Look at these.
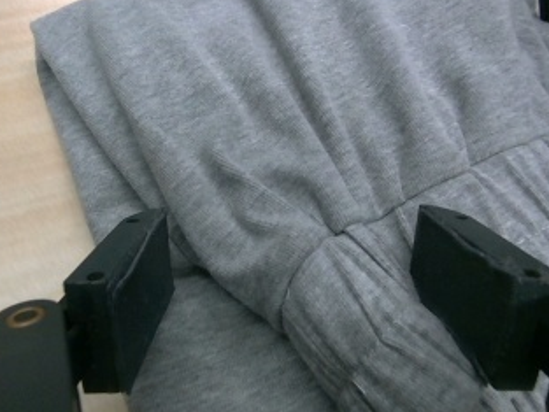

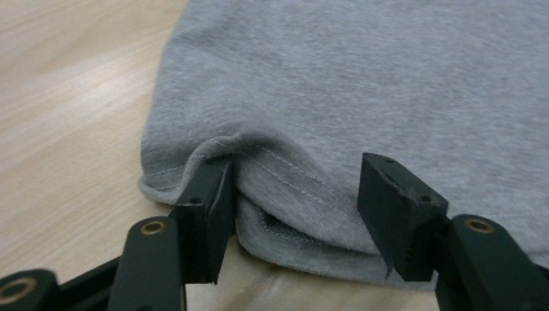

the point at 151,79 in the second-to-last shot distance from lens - 11 cm
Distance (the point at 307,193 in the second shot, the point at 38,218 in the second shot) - 11 cm
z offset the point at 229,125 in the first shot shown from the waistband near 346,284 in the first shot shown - 2 cm
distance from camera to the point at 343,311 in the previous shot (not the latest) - 8 cm
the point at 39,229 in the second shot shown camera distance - 11 cm
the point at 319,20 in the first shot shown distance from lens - 13 cm
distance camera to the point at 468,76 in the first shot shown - 13 cm
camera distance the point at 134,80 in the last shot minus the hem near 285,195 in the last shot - 6 cm
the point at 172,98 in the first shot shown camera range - 11 cm
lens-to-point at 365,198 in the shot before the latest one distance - 10 cm
